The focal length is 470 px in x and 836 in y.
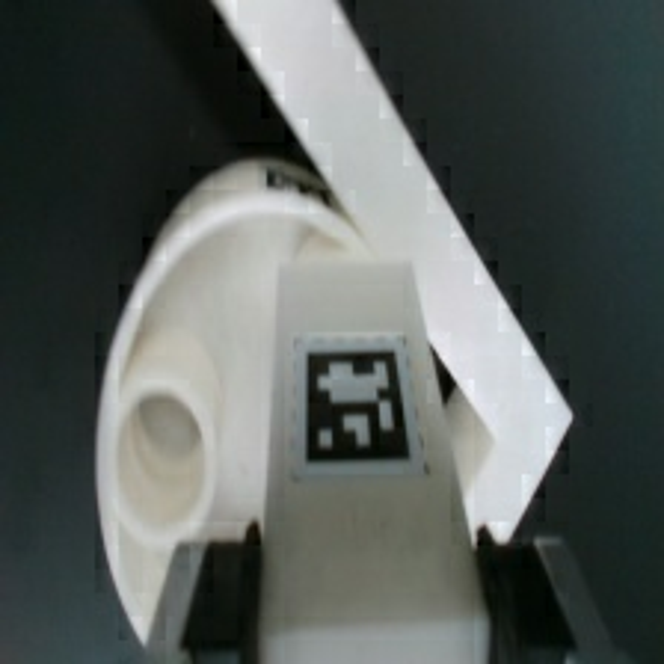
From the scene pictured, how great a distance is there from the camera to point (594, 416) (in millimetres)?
195

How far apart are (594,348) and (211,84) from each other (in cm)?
15.6

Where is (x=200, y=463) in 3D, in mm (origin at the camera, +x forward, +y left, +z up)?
(157, 46, -26)

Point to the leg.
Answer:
[360, 446]

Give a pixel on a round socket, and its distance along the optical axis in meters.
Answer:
(164, 446), 0.159 meters

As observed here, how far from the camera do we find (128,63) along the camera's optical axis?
144 millimetres

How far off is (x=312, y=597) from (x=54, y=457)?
0.446 ft

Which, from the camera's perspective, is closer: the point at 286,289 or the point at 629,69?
the point at 286,289

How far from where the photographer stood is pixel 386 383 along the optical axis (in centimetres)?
9.0

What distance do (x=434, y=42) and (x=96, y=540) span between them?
6.17 inches

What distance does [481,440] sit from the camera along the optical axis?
0.526 ft

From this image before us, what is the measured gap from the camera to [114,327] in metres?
0.159

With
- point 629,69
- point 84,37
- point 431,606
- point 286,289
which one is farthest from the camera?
point 629,69

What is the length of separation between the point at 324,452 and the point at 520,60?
12.2cm

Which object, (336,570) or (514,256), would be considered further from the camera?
(514,256)

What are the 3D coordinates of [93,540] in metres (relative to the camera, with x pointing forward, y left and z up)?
(0.173, 0.090, -0.044)

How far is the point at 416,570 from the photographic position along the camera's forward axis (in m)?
0.071

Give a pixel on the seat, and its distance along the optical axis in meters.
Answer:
(185, 357), 0.148 meters

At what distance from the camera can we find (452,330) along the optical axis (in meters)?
0.146

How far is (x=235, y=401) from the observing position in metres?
0.162
